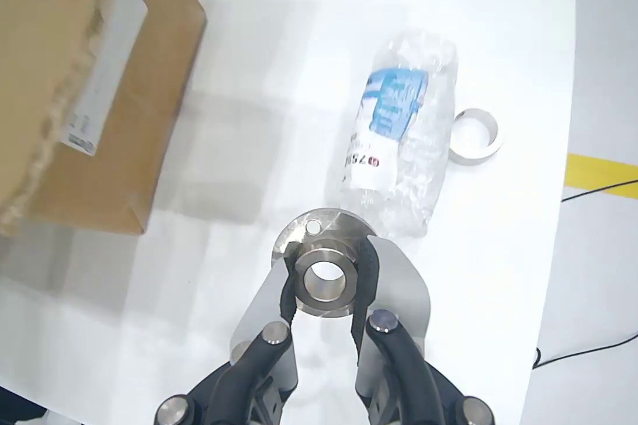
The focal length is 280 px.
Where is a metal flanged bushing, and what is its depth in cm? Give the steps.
Position in the image: (325, 238)
Edge pixels: (303, 311), (334, 207)
Size in pixels = √((334 - 303)² + (311 - 207)²) = 109 px
Real size ≈ 4.8 cm
Depth = focal length × real size / size in pixels = 280 × 4.8 / 109 = 12.3 cm
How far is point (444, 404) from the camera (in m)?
0.074
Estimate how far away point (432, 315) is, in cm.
23.5
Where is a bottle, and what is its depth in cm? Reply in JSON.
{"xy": [398, 150], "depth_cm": 20.2}
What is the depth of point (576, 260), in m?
0.774
